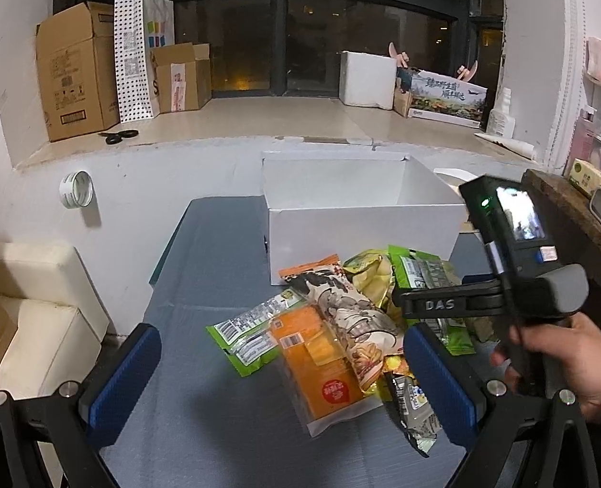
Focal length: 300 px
tabletop visible? Return JSON. -> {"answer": true}
